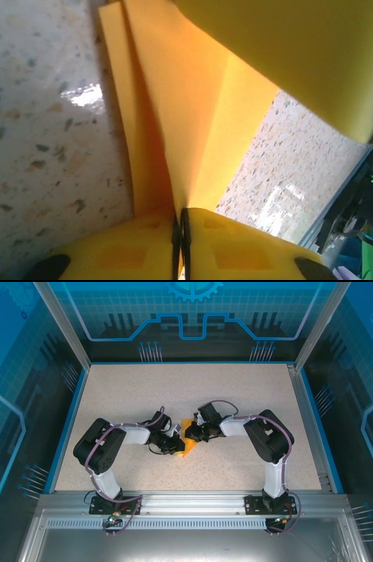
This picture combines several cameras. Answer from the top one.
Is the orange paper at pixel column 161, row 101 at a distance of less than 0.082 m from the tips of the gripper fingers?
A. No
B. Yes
B.

